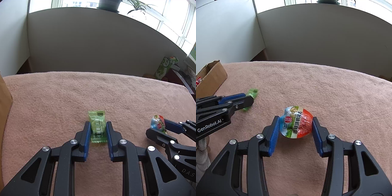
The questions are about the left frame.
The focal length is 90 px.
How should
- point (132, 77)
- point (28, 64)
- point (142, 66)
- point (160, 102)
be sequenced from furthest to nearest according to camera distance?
point (142, 66)
point (28, 64)
point (132, 77)
point (160, 102)

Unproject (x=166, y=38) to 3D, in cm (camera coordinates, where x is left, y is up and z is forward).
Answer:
(-57.1, 50.3, 49.8)

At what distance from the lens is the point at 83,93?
0.16 metres

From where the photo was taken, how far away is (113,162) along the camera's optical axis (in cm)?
9.7

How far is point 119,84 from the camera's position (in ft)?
0.65

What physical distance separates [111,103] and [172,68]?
2.804 feet

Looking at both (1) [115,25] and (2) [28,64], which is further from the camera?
(2) [28,64]

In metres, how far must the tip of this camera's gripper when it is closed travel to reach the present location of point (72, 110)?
0.04

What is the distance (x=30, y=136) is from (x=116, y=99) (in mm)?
153

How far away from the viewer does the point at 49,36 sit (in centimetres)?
42.0

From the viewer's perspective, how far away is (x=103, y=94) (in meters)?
0.17

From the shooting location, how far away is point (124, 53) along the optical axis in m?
0.61

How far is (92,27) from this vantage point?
1.428ft

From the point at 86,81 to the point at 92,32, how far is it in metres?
0.46

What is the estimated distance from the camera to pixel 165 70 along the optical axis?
2.185 ft

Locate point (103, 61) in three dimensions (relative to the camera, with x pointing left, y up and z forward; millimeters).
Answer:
(-36, 266, 637)

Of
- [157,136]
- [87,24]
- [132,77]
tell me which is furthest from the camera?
[87,24]

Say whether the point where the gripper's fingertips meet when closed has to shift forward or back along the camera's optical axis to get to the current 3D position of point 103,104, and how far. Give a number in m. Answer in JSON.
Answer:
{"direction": "forward", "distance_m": 0.025}

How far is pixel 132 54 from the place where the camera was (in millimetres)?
619

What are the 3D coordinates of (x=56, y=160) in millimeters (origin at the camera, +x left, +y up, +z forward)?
(37, -55, 63)

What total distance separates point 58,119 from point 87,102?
54 mm

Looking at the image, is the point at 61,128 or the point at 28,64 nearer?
the point at 61,128

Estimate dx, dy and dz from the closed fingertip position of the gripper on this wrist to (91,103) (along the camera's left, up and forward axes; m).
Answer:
(0.012, 0.029, 0.021)

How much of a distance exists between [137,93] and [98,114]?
0.11 metres

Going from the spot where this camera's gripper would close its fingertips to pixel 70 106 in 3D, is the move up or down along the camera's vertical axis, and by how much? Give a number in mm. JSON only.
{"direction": "up", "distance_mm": 24}

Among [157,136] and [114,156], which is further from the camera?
[157,136]

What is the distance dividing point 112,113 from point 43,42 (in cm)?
60.3
